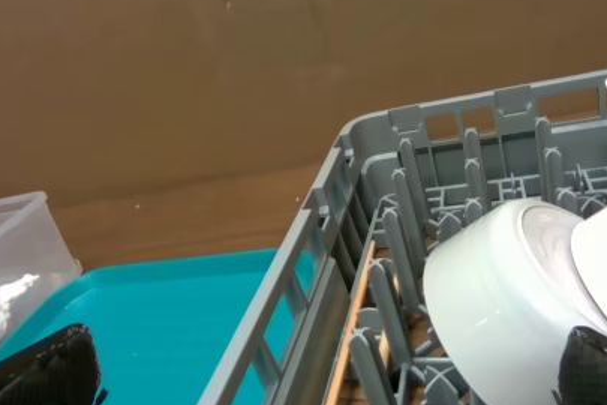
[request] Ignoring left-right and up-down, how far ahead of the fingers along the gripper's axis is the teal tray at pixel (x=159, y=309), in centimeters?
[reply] About 28.4 centimeters, forward only.
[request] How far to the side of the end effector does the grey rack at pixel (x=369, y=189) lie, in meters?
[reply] 0.037 meters right to line up with the grey rack at pixel (x=369, y=189).
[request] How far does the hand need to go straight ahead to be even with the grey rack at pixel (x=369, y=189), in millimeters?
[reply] 334 millimeters ahead.
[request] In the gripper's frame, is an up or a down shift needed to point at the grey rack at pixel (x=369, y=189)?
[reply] To aim directly at the grey rack at pixel (x=369, y=189), the end effector must shift, in its own frame, down.
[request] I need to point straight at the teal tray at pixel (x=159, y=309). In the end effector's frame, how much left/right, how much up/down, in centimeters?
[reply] The in-plane displacement from the gripper axis to the teal tray at pixel (x=159, y=309) amounts to 15.8 centimeters left and 23.1 centimeters down.
